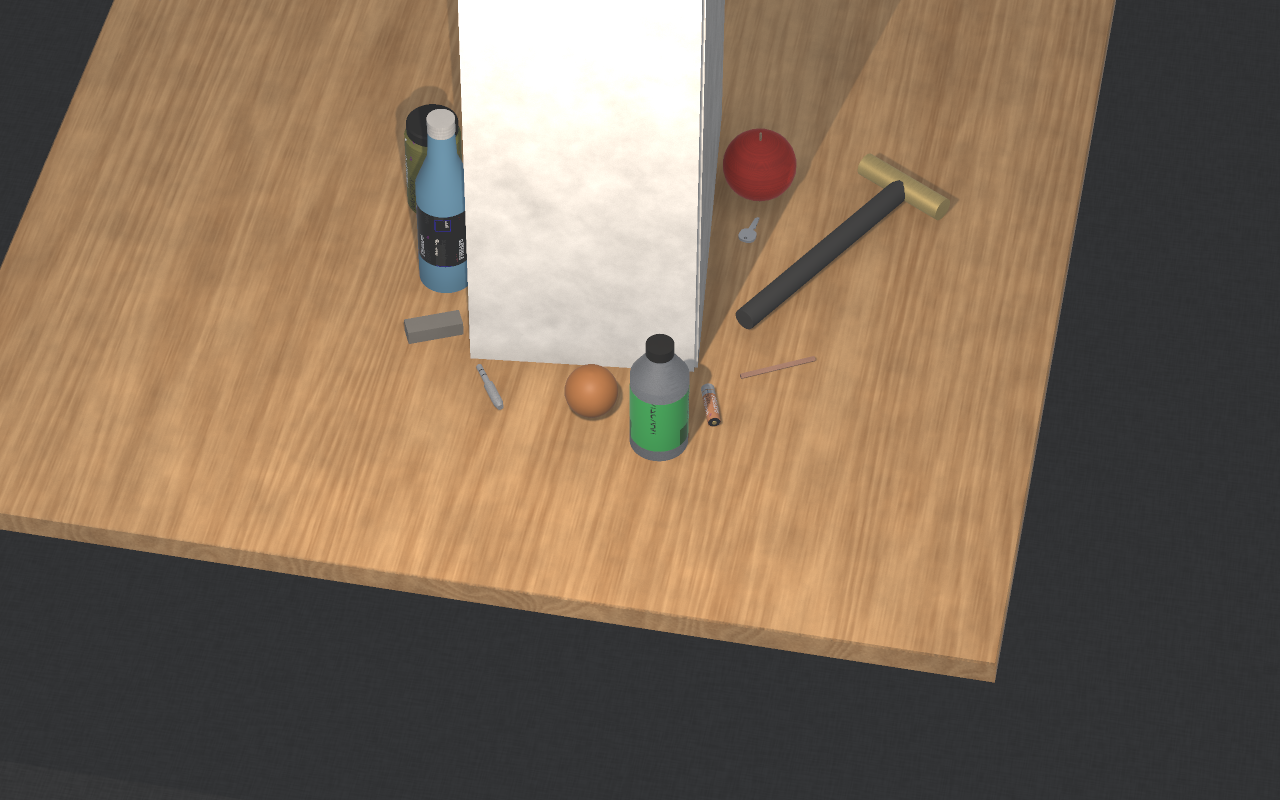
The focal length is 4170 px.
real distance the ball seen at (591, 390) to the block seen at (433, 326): 0.7ft
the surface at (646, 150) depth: 13.8ft
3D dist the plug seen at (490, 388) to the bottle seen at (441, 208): 0.7ft
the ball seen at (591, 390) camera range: 14.3ft
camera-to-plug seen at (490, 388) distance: 14.5ft
